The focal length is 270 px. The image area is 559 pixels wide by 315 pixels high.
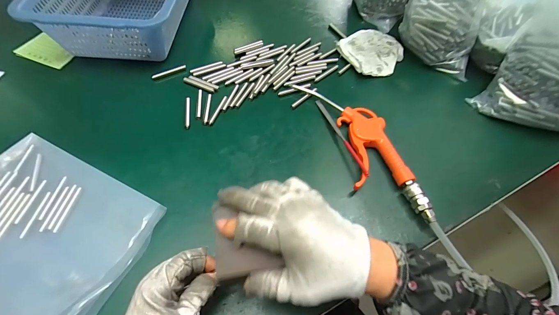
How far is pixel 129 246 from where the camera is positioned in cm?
30.3

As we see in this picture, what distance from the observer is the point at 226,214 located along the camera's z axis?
0.256 m

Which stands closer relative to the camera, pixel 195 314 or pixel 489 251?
pixel 195 314

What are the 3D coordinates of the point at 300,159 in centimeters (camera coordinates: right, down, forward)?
(3.0, 0.3, 38.7)

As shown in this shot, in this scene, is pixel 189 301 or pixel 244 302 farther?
pixel 244 302

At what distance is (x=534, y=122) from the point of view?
396 mm

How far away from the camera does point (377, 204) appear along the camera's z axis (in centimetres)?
35.5

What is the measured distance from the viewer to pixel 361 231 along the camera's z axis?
239mm

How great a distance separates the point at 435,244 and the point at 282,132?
0.248 metres

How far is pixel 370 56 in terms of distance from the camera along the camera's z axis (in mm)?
497

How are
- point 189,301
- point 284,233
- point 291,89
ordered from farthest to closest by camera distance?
1. point 291,89
2. point 189,301
3. point 284,233

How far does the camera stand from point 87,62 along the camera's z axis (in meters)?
0.483

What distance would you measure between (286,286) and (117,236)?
0.214 m

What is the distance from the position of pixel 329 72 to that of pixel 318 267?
0.360 m

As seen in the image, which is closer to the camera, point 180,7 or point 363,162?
point 363,162

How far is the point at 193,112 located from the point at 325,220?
285 millimetres

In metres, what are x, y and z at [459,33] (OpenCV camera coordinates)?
(0.296, -0.204, 0.443)

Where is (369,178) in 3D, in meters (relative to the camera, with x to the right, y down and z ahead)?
(0.124, 0.029, 0.372)

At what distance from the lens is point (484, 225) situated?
108.6 cm

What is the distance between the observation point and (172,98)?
0.431 m

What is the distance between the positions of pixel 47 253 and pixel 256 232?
0.255 meters

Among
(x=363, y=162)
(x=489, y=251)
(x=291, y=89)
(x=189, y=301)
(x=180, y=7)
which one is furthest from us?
(x=489, y=251)

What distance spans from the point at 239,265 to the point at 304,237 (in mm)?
64
